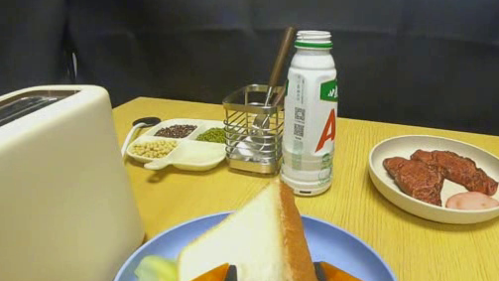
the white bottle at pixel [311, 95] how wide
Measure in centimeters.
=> 5.5 centimeters
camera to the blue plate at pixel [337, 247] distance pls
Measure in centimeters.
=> 23.9 centimeters
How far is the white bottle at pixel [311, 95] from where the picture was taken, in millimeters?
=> 320 millimeters
